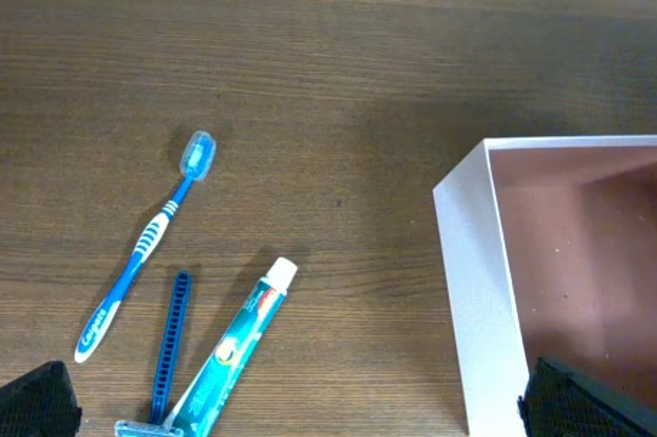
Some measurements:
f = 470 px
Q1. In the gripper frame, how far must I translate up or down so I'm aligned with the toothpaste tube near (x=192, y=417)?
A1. Estimate: 179 millimetres down.

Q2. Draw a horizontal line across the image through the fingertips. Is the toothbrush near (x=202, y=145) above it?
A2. Yes.

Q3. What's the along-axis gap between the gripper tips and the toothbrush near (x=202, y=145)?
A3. I'd say 271 millimetres.

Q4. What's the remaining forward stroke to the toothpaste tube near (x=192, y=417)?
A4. That'd be 146 millimetres.

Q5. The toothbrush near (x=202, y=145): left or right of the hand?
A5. For the toothbrush near (x=202, y=145), it's left.

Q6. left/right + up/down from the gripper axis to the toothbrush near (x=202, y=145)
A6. You'd move 76 millimetres to the left and 33 millimetres down.

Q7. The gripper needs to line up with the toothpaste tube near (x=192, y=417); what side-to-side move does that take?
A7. Approximately 72 millimetres to the left.

